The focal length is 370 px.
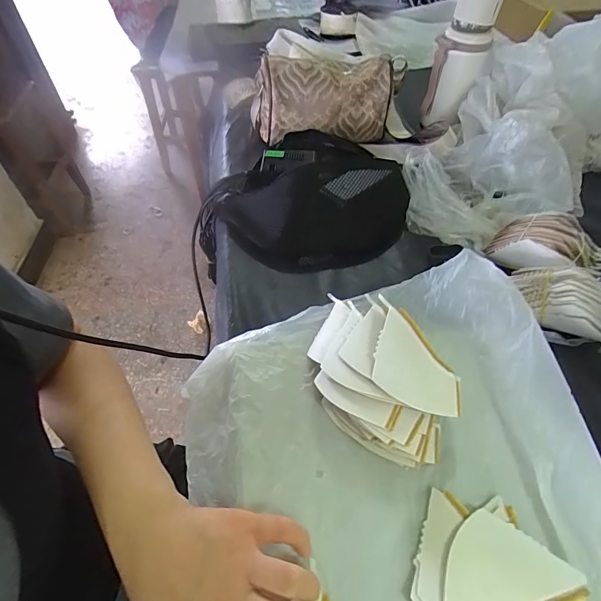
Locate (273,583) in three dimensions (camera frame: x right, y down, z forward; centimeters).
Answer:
(-1.6, 17.3, 22.8)

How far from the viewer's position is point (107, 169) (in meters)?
1.94

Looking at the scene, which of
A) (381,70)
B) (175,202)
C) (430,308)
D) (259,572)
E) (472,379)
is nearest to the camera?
(259,572)

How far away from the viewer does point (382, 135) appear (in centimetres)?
69.7

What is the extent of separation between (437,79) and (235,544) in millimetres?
838

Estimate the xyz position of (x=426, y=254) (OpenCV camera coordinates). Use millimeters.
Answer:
(168, -61, 497)

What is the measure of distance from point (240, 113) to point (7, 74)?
1.24 metres

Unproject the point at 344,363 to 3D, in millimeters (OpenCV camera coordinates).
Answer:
(39, 56, 332)

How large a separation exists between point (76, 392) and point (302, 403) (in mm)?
198

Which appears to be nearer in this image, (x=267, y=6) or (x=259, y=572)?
(x=259, y=572)

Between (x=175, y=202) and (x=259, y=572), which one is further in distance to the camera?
(x=175, y=202)

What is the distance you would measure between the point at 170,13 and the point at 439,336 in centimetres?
165.5

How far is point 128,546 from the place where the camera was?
24.6 centimetres

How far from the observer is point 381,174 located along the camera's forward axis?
52.9cm

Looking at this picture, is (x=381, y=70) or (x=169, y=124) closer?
(x=381, y=70)

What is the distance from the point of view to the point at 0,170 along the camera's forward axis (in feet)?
4.36

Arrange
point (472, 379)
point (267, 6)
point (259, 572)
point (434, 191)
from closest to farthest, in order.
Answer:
point (259, 572)
point (472, 379)
point (434, 191)
point (267, 6)

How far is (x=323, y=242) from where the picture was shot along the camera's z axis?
512 mm

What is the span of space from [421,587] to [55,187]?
193.4cm

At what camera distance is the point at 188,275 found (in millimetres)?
1425

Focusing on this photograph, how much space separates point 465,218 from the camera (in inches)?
19.53

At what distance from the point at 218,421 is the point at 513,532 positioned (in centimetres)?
25.2

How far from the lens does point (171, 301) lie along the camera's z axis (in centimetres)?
138.6
